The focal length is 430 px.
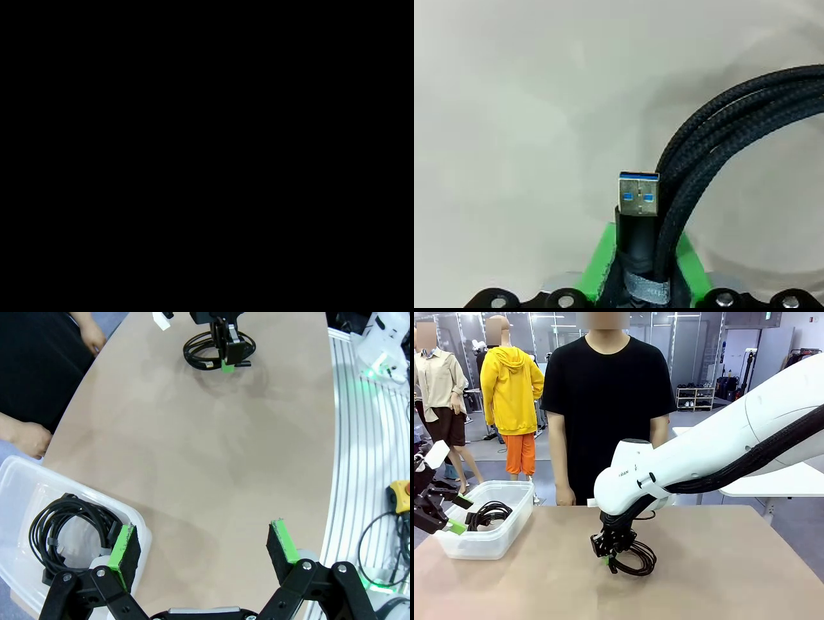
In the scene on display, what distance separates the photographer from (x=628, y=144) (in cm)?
18.5

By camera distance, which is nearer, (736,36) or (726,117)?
(726,117)

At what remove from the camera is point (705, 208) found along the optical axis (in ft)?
0.616

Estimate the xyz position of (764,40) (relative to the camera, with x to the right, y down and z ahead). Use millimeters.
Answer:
(57, -44, 155)

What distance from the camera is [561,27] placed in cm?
17.2

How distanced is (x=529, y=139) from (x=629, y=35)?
0.221 feet

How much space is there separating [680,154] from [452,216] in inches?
5.99

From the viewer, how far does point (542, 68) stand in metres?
0.181

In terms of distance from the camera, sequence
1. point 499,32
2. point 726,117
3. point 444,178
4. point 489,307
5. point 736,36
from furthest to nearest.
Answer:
point 444,178
point 499,32
point 736,36
point 726,117
point 489,307

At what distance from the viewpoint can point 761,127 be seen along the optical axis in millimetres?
120

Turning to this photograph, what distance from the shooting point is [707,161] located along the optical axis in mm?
124

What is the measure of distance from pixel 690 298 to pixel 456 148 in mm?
145

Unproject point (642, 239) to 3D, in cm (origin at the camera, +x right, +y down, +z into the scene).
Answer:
(0.7, 2.6, 12.9)

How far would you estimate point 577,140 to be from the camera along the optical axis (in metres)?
0.189

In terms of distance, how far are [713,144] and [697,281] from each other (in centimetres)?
4.0

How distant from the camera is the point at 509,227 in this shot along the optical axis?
217 millimetres

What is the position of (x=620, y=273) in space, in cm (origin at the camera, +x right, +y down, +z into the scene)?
(0.0, 3.9, 13.7)

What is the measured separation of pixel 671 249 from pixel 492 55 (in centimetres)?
11.7

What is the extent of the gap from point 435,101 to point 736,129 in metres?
0.150

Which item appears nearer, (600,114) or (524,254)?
(600,114)

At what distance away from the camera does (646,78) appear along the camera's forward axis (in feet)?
0.564

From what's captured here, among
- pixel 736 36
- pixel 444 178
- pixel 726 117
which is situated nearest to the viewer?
pixel 726 117

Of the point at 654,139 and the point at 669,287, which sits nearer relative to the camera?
the point at 669,287
